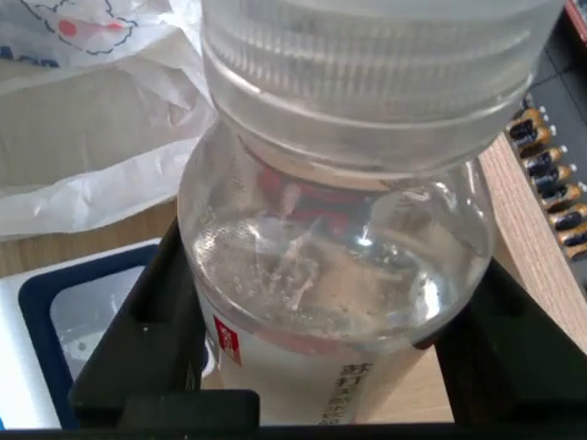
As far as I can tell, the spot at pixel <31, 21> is 30.0 cm from the camera.
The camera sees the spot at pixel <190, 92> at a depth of 37.9 cm.
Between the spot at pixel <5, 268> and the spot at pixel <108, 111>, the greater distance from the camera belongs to the spot at pixel <108, 111>.
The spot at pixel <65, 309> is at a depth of 20.9 cm.
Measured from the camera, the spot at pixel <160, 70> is 36.3 cm away.
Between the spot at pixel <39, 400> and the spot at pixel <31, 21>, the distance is 28.0 cm.
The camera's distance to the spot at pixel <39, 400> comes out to 18.4 cm.
